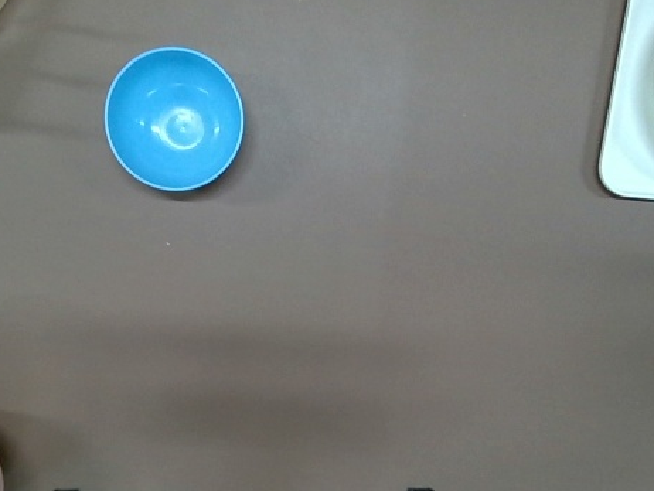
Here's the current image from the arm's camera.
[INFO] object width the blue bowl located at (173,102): 5.2 in
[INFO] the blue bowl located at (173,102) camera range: 22.0 in
